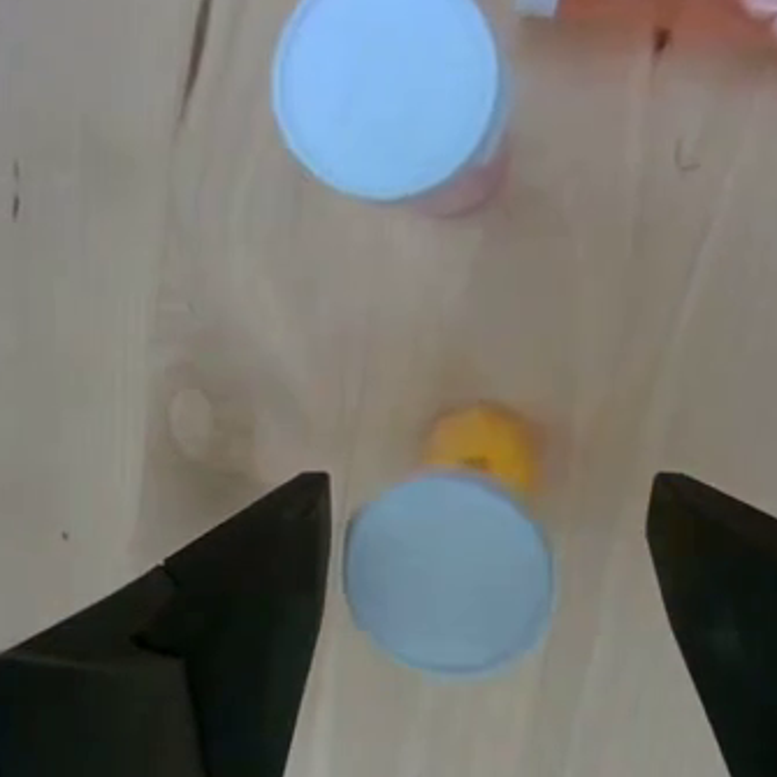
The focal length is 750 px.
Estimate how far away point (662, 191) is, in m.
0.174
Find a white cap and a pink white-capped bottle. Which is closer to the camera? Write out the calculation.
White cap: pixel (446, 571), depth ≈ 12.3 cm
Pink white-capped bottle: pixel (388, 80), depth ≈ 8.6 cm
Depths: 8.6 < 12.3
Closer: pink white-capped bottle
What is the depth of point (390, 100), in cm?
8.6
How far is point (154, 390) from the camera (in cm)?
18.2
